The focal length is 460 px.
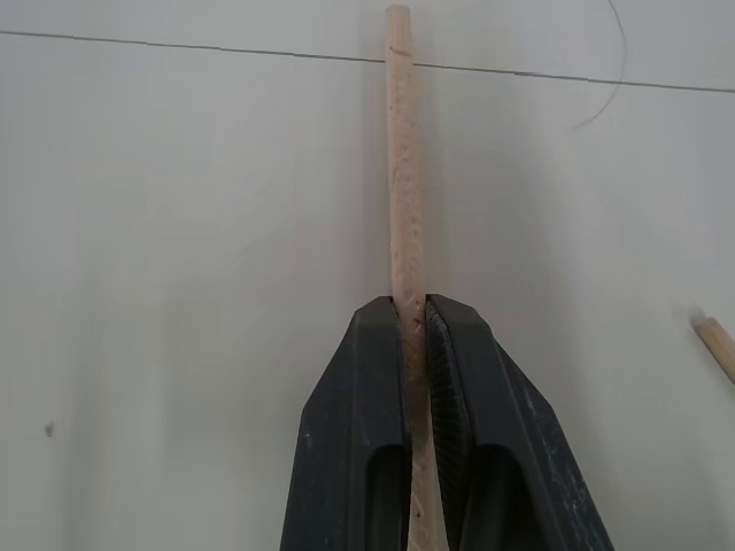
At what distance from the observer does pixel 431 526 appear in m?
0.083

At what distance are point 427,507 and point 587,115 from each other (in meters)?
0.124

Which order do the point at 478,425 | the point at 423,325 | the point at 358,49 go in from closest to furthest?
the point at 478,425 → the point at 423,325 → the point at 358,49

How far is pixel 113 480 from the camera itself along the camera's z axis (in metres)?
0.101

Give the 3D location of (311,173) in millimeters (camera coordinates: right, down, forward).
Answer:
(-15, -28, 124)

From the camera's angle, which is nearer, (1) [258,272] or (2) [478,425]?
(2) [478,425]

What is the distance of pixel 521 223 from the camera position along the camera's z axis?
0.127 metres

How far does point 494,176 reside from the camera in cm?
13.1

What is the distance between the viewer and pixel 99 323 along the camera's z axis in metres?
0.112

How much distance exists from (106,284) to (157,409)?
35mm

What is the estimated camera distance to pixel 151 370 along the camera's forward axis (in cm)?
10.9

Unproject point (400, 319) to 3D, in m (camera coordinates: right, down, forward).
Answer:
(0.007, 0.009, 0.091)

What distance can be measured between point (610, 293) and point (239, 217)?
0.334ft

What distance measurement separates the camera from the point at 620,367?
116mm

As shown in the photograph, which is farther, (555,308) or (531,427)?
(555,308)

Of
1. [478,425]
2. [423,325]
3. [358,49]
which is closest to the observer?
[478,425]

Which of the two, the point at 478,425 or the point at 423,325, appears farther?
the point at 423,325

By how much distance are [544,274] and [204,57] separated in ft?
0.382

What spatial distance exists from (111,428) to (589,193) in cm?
14.0

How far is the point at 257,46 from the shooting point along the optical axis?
0.135 meters

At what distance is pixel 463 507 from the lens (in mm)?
64

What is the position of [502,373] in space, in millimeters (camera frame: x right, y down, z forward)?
(20, 15, 68)

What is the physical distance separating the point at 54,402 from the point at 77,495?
0.022 metres
